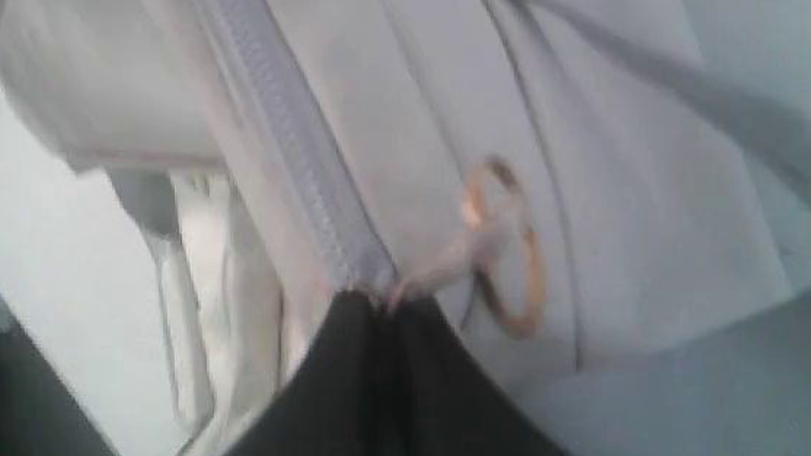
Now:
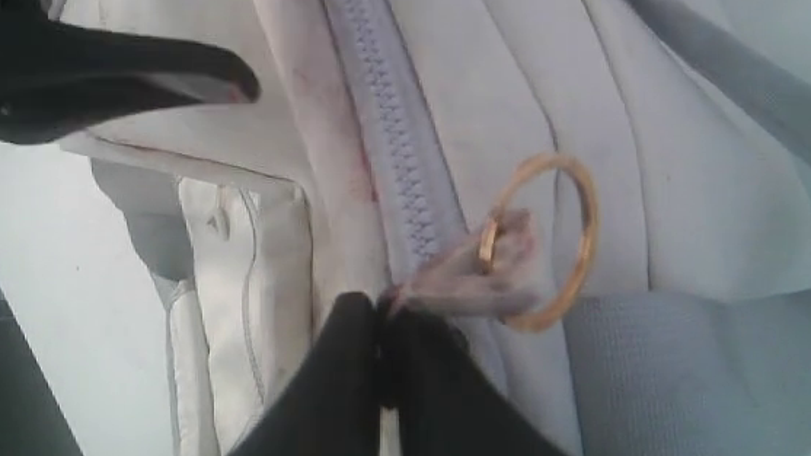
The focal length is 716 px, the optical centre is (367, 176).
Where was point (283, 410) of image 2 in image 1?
on the gripper
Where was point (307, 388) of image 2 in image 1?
on the gripper
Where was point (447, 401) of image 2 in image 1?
on the gripper
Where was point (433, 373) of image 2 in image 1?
on the gripper
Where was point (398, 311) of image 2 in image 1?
on the gripper
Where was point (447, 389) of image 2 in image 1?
on the gripper
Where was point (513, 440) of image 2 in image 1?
on the gripper
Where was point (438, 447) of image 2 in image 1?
on the gripper
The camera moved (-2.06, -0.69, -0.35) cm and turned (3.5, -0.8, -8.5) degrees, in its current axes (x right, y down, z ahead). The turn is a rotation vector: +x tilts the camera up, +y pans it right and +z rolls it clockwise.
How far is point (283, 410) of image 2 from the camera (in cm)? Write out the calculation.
Match in image 1: it moves with the camera, so can't triangulate
Estimated depth ≈ 8.4 cm
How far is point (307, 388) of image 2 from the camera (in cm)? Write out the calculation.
Match in image 1: it moves with the camera, so can't triangulate
Estimated depth ≈ 8.8 cm
